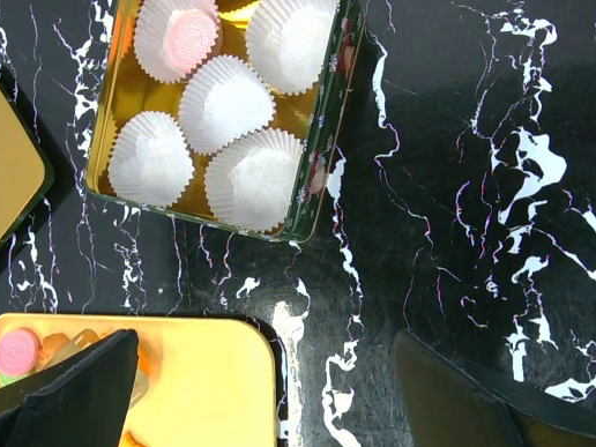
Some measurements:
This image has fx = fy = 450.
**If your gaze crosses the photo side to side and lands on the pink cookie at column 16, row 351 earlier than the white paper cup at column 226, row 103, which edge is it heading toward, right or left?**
right

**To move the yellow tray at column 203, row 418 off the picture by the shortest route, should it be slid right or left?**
left

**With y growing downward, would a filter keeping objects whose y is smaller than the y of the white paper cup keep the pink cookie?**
no

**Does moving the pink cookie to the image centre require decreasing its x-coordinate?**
no

